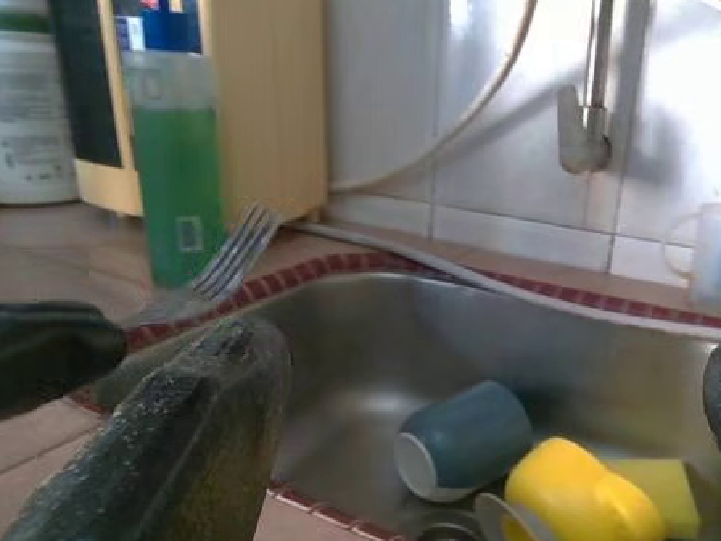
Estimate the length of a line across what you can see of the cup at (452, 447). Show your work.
Actual size ≈ 11.1 cm
Edge pixels: (400, 474), (523, 412)
Apparent size = sqrt((523 - 400)^2 + (474 - 412)^2) = 138 px
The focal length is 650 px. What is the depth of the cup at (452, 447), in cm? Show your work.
Distance from the camera = focal length * actual size / apparent size = 650 * 11.1 / 138 = 52.3 cm
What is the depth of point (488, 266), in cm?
59.8
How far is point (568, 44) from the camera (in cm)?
55.3
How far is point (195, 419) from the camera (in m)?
0.068
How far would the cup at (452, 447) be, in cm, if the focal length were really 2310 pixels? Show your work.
Distance from the camera = focal length * actual size / apparent size = 2310 * 11.1 / 138 = 185.8 cm
